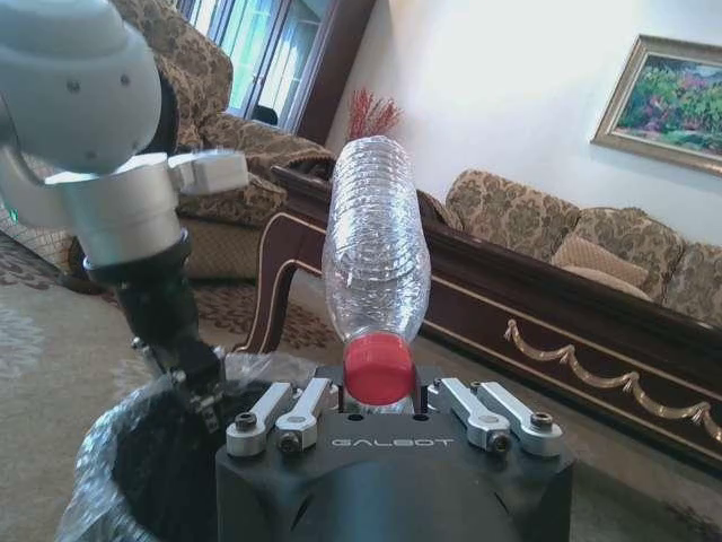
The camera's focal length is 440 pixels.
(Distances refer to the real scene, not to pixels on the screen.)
**How far is it from point x=592, y=121 over to point x=517, y=194? Answer in a sentence.**
The distance is about 0.70 m.

**the depth at point x=460, y=199? Tell me briefly.**
2.72 m or so.

**Looking at this photo, what's the depth of point x=592, y=121? Tell me briefly.**
About 2.70 m from the camera.

**Depth estimate for point x=582, y=238, please. Answer in a sentence.**
It's 2.45 m away.

**how far point x=582, y=238 from point x=600, y=477
Tell me briefly.**
Estimated: 1.51 m.

**1 m: is point x=50, y=483 farther than that from the camera? Return a boolean.**
False

**distance camera point x=600, y=477
Tell me briefly.**
1.29 m from the camera.

**depth of point x=492, y=171
Answer in a sentence.**
Point x=492, y=171 sits about 2.95 m away.

